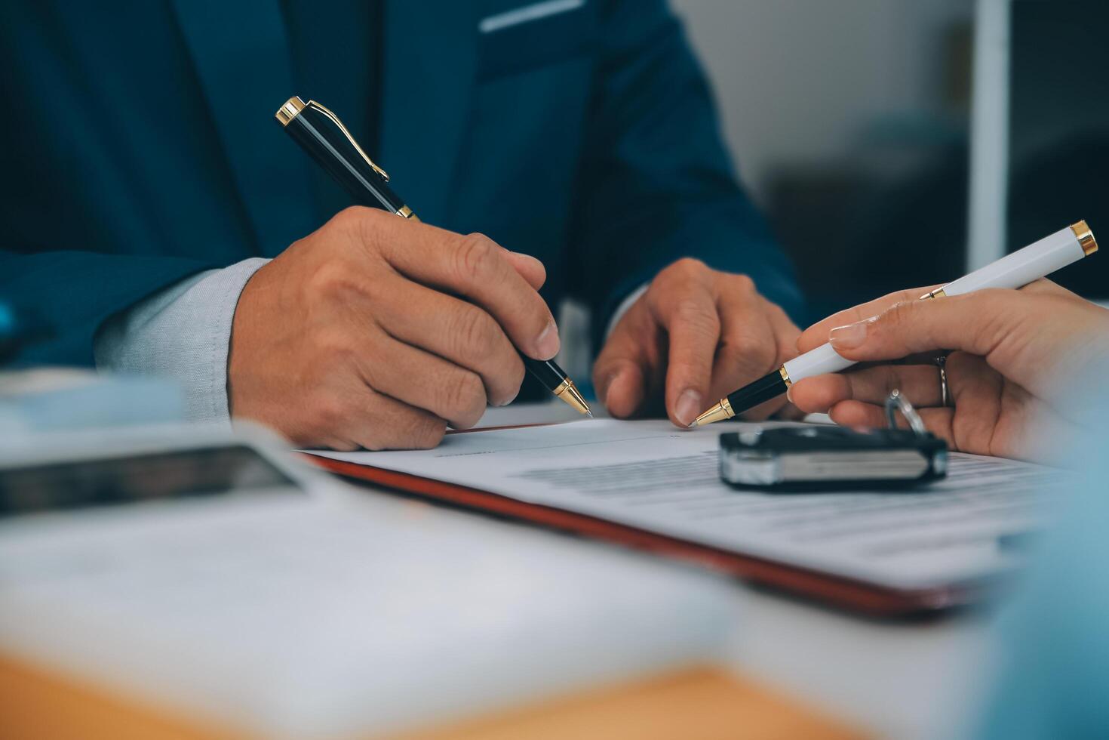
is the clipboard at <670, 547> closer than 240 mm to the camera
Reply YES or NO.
NO
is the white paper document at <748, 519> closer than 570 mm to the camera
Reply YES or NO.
YES
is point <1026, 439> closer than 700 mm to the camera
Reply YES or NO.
YES
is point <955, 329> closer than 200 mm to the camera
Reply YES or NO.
NO
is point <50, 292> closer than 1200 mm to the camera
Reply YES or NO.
YES
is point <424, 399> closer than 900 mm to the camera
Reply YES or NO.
YES
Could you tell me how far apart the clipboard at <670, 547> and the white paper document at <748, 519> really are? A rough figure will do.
Roughly 34 mm in a straight line.
